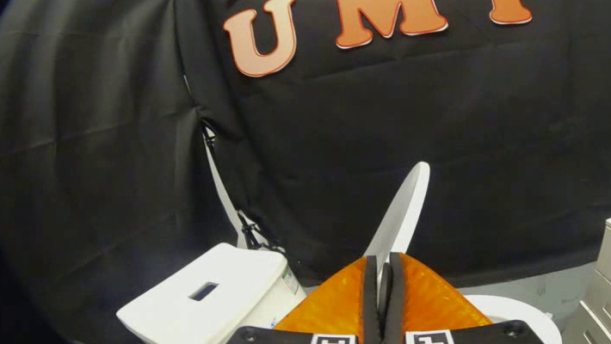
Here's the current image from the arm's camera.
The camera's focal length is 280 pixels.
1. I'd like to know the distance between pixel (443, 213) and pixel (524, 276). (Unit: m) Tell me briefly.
Taking depth into account, pixel (443, 213) and pixel (524, 276) are 0.624 m apart.
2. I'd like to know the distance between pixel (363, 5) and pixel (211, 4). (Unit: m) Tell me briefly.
Taking depth into account, pixel (363, 5) and pixel (211, 4) are 0.806 m apart.
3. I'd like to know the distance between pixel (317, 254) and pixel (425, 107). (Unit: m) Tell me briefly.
Taking depth into account, pixel (317, 254) and pixel (425, 107) are 1.002 m apart.
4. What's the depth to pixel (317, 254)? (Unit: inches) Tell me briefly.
From the lens, pixel (317, 254) is about 56.0 in away.
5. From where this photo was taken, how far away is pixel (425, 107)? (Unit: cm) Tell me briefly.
In camera coordinates, pixel (425, 107) has a depth of 88.6 cm.
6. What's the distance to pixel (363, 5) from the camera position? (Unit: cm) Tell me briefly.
Looking through the camera, pixel (363, 5) is about 82.3 cm away.
